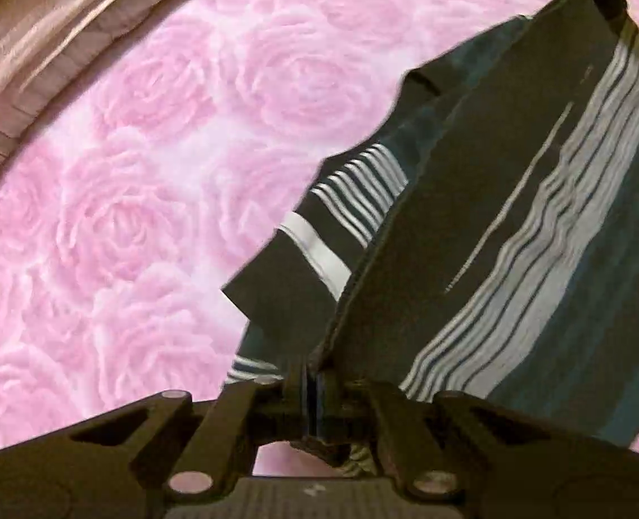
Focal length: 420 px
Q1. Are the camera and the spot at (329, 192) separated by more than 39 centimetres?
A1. No.

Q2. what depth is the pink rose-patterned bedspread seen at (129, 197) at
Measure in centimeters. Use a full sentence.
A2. Seen from the camera, the pink rose-patterned bedspread seen at (129, 197) lies at a depth of 32.2 centimetres.

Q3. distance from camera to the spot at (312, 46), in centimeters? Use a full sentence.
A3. The spot at (312, 46) appears at a camera distance of 35.6 centimetres.

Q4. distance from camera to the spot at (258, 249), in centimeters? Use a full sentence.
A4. The camera is separated from the spot at (258, 249) by 31.0 centimetres.

